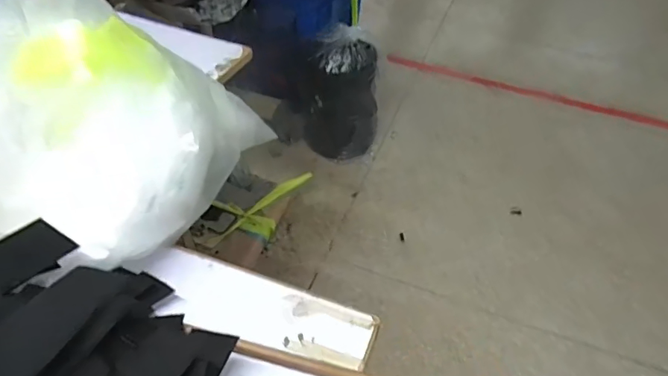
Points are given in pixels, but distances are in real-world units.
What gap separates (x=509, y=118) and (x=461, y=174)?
331 mm

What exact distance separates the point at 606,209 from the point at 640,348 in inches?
17.12

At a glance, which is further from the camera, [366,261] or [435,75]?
[435,75]

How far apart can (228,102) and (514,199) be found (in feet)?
4.110

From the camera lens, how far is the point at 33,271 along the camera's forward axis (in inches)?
16.71

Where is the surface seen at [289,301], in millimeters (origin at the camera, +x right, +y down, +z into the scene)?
(-43, 112, 503)

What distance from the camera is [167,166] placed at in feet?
1.641

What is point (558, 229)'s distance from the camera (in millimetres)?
1571

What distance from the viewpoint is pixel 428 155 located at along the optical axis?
185.3cm

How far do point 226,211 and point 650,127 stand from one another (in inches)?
64.94

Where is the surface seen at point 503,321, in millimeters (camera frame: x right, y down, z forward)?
(460, 360, 1360)

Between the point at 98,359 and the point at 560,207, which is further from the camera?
the point at 560,207

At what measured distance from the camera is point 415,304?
4.571ft

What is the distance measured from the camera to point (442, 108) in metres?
2.000

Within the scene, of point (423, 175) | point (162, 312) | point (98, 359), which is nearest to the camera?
point (98, 359)

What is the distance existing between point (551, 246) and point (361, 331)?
124.0cm

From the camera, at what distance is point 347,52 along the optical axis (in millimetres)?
1537

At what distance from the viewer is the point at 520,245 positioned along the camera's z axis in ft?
5.063

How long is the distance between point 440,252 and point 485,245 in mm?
150

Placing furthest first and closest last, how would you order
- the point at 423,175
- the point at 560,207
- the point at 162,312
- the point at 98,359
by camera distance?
the point at 423,175
the point at 560,207
the point at 162,312
the point at 98,359

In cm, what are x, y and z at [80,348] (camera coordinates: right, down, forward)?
(-17.2, 10.9, 35.2)

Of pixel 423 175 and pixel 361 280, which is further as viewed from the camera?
pixel 423 175

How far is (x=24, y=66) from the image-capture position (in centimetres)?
47.1
